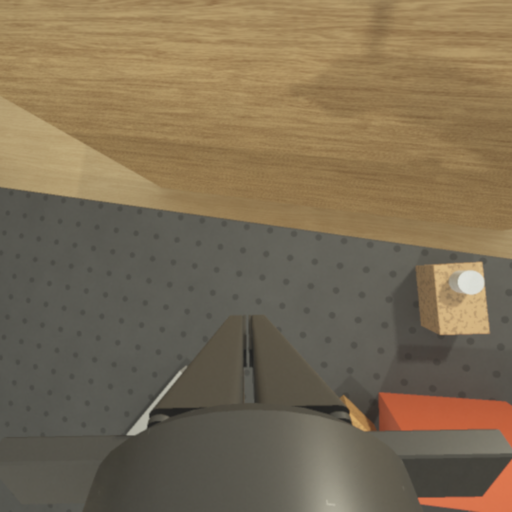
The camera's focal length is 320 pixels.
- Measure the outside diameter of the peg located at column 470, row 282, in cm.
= 2
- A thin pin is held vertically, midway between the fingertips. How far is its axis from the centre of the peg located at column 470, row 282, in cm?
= 17
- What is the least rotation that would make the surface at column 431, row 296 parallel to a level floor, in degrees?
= 89
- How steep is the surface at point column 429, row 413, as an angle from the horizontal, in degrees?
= 90
